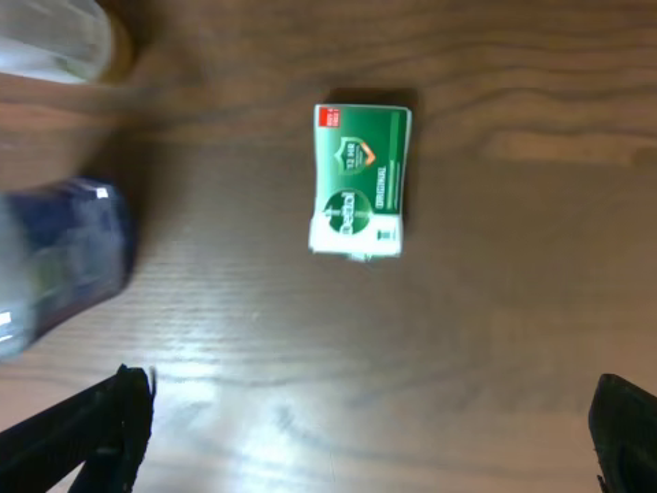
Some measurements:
> What's the minimum gripper opening that fits around the green box?
a. 2.6 cm
b. 5.0 cm
b
> How long is the green box at its longest point?
a. 8.8 cm
b. 16.1 cm
a
